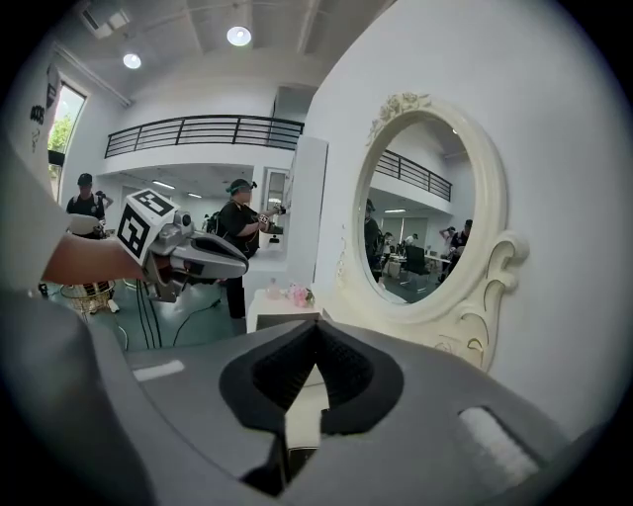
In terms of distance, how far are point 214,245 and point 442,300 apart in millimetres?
422

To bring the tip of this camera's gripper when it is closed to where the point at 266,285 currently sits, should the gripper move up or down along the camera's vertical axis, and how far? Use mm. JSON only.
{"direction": "down", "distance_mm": 244}

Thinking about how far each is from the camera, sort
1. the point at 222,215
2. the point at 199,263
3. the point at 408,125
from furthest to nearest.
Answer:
the point at 222,215 > the point at 408,125 > the point at 199,263

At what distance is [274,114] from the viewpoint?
9.505 ft

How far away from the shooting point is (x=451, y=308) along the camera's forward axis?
21.2 centimetres

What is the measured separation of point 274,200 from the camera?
2008mm

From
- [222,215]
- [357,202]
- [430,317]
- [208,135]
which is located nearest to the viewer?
[430,317]

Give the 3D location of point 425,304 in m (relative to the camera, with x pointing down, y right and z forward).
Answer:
(0.120, 0.235, 0.268)

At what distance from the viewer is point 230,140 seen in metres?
2.64

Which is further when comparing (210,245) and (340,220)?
(340,220)

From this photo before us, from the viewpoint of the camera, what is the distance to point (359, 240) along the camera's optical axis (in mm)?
610

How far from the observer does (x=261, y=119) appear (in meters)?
2.67

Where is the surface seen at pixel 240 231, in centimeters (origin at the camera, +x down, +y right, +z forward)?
(-16.3, -70.6, 130.8)

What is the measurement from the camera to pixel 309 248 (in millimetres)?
1223

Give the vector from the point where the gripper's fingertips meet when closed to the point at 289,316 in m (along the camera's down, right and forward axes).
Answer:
(0.200, -0.094, 0.419)

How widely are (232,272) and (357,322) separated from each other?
0.42 meters

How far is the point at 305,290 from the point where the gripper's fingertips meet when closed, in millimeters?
606

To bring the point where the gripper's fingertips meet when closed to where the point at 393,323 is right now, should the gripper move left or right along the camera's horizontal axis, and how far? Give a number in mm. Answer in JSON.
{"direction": "right", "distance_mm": 215}

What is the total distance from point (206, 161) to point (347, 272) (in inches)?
144.14

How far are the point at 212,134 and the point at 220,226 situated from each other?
300.5 centimetres

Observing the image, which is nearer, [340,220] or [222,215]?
[340,220]

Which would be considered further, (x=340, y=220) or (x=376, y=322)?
(x=340, y=220)

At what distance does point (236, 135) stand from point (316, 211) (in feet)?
10.41

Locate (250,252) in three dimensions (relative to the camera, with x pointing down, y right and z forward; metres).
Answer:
(0.036, -0.692, 1.502)

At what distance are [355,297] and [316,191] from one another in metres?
0.90

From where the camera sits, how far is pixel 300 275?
1.24 metres

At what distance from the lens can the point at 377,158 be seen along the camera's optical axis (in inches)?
20.12
